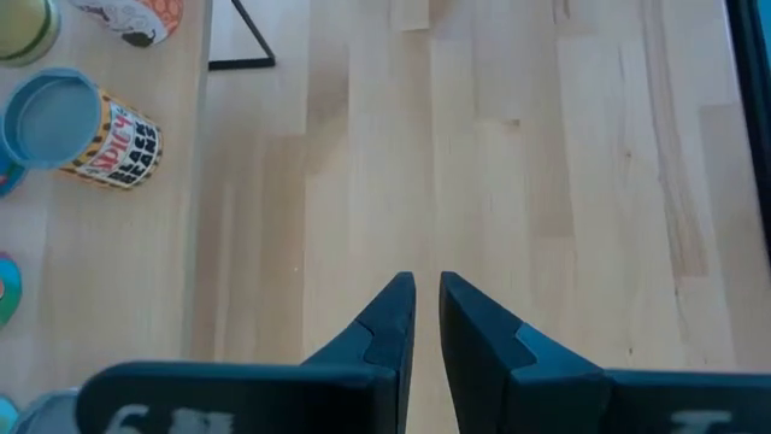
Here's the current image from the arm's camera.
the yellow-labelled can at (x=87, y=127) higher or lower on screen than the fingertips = higher
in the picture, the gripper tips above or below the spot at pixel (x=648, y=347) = above
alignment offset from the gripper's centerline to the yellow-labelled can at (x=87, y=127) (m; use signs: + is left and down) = [0.194, -0.029]
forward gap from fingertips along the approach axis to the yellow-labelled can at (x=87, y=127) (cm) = 14.3
